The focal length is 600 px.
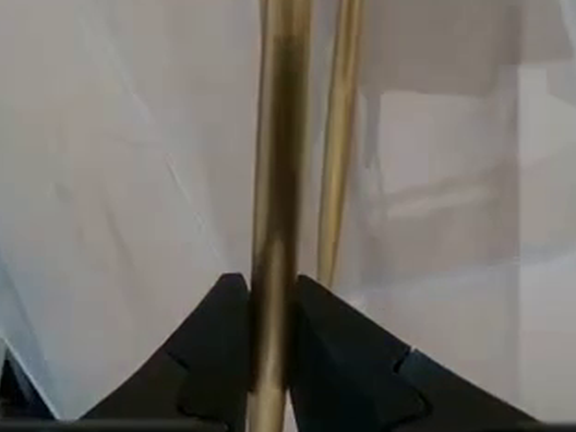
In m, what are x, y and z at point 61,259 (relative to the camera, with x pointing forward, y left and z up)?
(0.228, 0.090, -0.017)

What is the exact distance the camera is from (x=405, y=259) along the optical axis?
18.8cm

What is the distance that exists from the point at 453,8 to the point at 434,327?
9.8cm

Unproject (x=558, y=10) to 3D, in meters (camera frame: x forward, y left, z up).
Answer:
(0.145, -0.062, 0.048)

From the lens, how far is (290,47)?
91 millimetres

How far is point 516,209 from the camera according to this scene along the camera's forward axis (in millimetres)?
172

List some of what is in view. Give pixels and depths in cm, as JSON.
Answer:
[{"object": "gold spoon", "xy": [279, 98], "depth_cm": 9.3}]

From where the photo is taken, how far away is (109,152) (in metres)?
0.20

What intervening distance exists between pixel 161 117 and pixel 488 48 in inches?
3.76

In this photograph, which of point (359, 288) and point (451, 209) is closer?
point (451, 209)

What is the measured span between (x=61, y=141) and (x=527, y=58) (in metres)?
0.15

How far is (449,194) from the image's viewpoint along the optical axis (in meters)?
0.17

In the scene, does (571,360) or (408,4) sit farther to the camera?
(571,360)

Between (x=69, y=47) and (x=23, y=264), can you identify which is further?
(x=23, y=264)

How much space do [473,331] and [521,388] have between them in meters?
0.03

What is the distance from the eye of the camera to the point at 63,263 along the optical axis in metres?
0.23

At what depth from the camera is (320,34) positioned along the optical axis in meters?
0.16

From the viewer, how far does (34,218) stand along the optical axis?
22.2 cm
